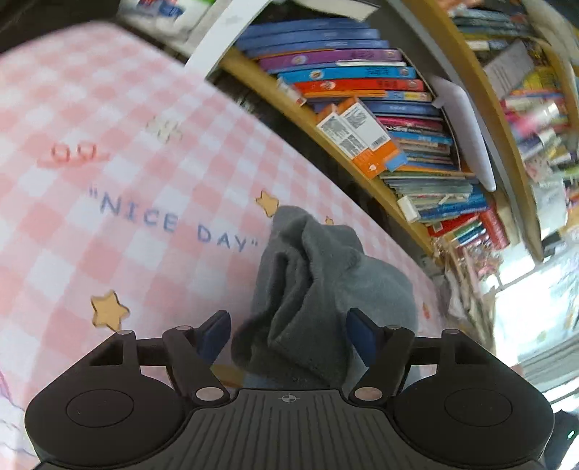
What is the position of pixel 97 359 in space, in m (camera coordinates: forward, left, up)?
(0.070, 0.066, -0.037)

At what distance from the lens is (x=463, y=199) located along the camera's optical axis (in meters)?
0.55

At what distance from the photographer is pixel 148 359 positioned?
83 millimetres

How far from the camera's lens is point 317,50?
13.94 inches

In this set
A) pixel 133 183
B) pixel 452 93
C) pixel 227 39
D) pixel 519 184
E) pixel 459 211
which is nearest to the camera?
pixel 133 183

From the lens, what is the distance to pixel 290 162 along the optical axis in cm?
37.8

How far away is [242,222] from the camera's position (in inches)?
10.09

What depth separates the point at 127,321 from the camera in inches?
5.65

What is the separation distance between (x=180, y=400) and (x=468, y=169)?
0.61 m

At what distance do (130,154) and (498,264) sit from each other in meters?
0.91

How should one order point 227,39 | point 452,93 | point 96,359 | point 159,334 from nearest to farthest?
point 96,359, point 159,334, point 227,39, point 452,93

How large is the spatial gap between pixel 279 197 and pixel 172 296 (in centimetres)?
18.4

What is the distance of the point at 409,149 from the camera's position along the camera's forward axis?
0.47m

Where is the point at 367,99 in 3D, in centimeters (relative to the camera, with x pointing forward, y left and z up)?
(41.4, -13.6, 26.6)

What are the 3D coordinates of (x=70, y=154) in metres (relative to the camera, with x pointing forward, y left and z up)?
(0.151, 0.173, 0.076)

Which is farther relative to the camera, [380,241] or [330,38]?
[380,241]

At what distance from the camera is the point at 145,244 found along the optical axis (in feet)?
0.58

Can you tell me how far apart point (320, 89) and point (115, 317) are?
1.462 feet

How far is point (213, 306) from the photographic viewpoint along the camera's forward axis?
19.4 centimetres

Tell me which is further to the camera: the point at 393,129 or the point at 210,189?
the point at 393,129

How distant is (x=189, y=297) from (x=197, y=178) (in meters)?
0.12

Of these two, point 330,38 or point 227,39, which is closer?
point 227,39

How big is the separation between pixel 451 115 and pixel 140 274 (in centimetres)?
51.1
